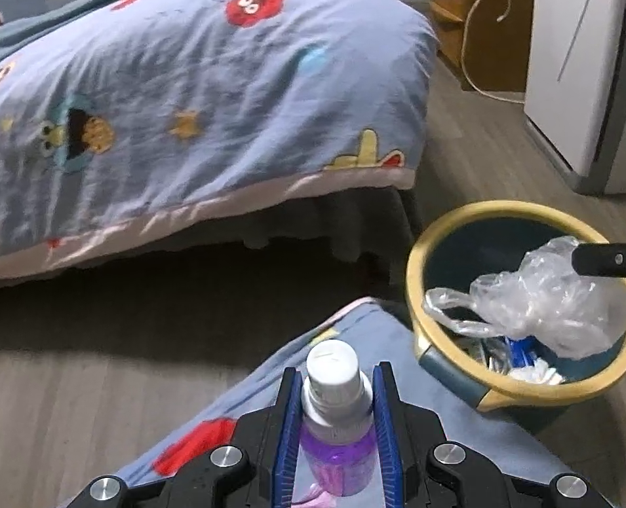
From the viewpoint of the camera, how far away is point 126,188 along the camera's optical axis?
522mm

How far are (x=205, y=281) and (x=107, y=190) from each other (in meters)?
0.310

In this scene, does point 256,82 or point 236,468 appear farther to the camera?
point 256,82

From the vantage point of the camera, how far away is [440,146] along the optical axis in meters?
1.052

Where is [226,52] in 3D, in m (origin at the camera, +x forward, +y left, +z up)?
(0.434, 0.106, 0.242)

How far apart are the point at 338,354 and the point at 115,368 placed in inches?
27.53

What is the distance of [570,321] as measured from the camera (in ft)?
0.644

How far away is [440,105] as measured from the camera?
1248 millimetres

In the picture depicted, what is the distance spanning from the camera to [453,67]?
141.4 cm

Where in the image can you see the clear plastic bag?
(536, 300)

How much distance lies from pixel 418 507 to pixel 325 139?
0.370 meters

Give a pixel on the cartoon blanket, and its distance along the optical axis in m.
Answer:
[477, 431], 0.289 m

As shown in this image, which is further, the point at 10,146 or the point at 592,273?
the point at 10,146

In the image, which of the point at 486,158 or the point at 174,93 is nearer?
the point at 174,93

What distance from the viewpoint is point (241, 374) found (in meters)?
0.631

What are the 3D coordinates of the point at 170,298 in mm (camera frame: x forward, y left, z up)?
(771, 287, -87)

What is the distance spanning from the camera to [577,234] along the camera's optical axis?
403mm

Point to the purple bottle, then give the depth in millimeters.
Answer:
(336, 437), 106 millimeters

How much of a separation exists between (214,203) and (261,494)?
0.436 meters

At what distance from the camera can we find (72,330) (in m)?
0.747
